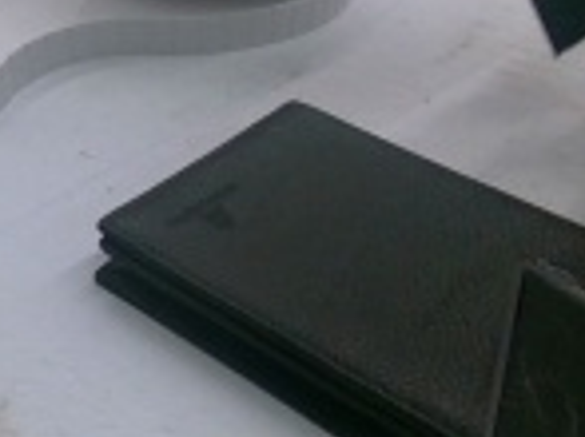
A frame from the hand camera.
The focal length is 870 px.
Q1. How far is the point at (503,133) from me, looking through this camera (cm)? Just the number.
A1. 32.1

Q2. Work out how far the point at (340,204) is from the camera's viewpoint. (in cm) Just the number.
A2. 24.8

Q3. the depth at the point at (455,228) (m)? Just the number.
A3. 0.245

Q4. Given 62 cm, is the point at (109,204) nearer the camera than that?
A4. yes

